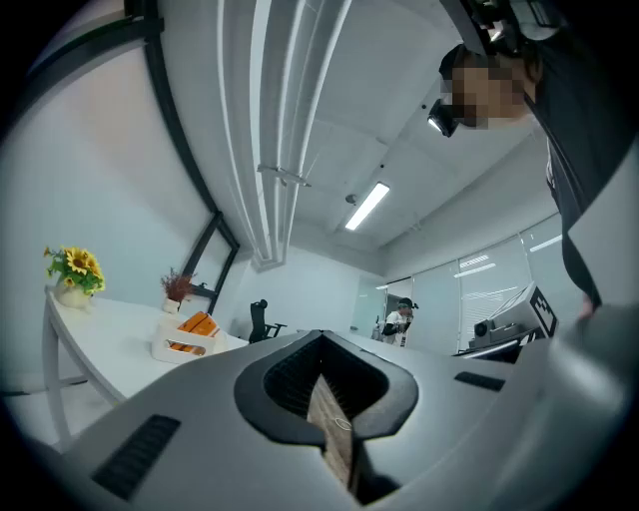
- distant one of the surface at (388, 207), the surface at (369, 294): The surface at (369, 294).
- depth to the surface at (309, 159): 2.19 metres.
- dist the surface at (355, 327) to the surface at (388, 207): 2.80 metres.
